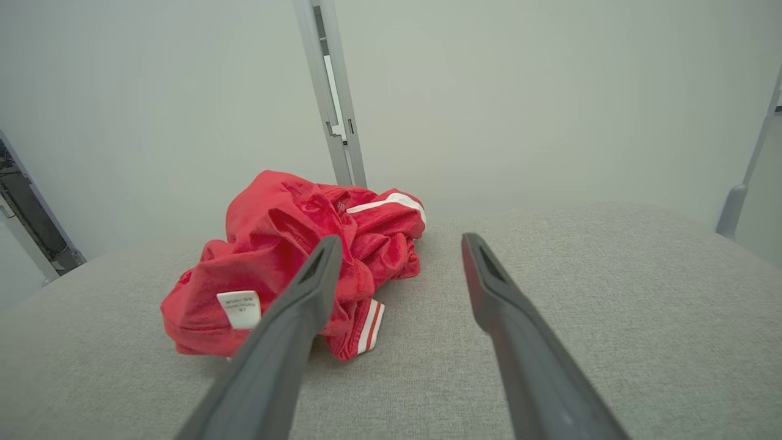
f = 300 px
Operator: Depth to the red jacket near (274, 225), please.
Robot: Approximately 19.0 centimeters.
